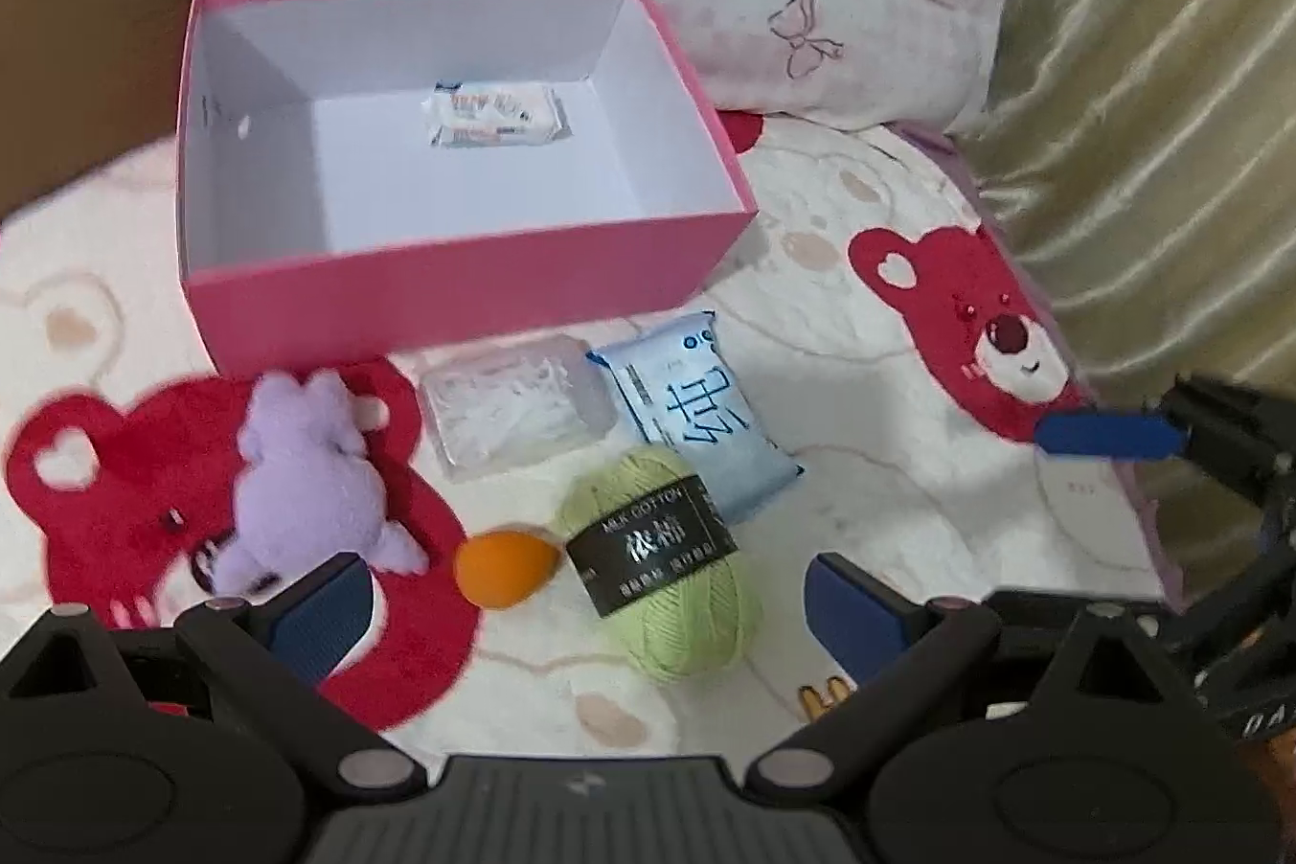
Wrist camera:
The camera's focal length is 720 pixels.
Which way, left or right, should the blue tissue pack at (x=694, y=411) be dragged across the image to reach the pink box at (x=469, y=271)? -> left
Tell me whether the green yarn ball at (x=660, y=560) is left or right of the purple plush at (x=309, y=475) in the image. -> right
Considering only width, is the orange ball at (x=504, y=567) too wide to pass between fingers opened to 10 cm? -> no
